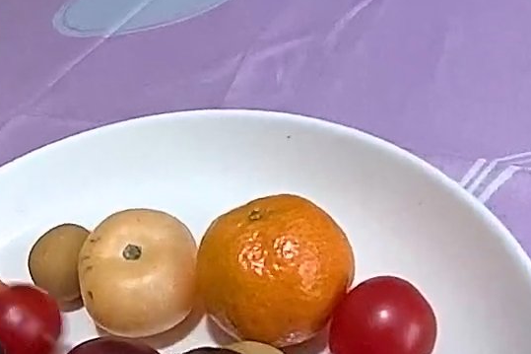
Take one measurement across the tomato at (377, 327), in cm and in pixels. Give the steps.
Actual size ≈ 3.0 cm
Edges: (333, 314), (433, 343)
Size in pixels = √((433 - 333)² + (343 - 314)²) = 104 px
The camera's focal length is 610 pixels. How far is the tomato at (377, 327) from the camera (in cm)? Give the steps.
Depth = focal length · actual size / size in pixels = 610 · 3.0 / 104 = 17.6 cm
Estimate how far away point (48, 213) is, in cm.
24.9
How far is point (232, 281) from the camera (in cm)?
17.4
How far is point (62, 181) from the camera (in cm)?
25.0
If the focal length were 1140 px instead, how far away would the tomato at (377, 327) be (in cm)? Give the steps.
Depth = focal length · actual size / size in pixels = 1140 · 3.0 / 104 = 32.9 cm
